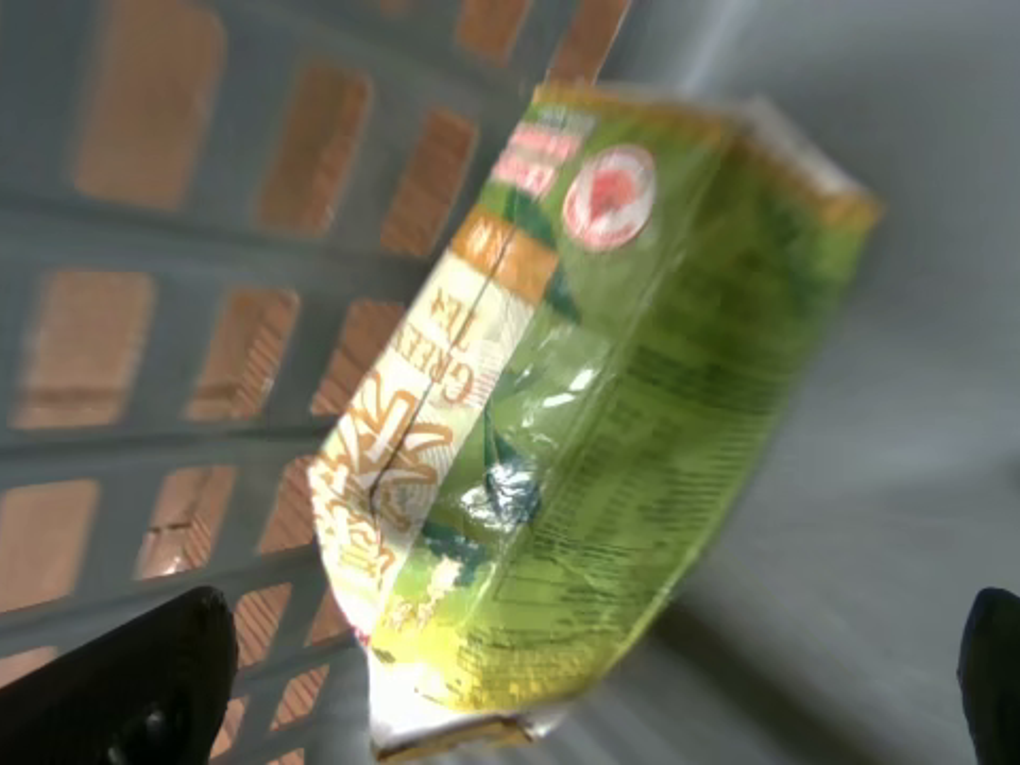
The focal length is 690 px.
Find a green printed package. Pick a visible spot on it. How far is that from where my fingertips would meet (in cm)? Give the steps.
Where the fingertips would meet: pixel (579, 628), depth ≈ 9.5 cm
Green printed package: pixel (545, 447), depth ≈ 10.4 cm
Ahead = object depth − fingertip depth = 10.4 − 9.5 = 0.9 cm
Right of the fingertips ≈ -0.5 cm
Down from the fingertips ≈ -2.4 cm
Total distance = √(ahead² + right² + down²) = √(0.9² + (-0.5)² + (-2.4)²) = 2.6 cm
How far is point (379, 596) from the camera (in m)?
0.122
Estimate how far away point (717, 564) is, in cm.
15.3
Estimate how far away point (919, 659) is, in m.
0.134
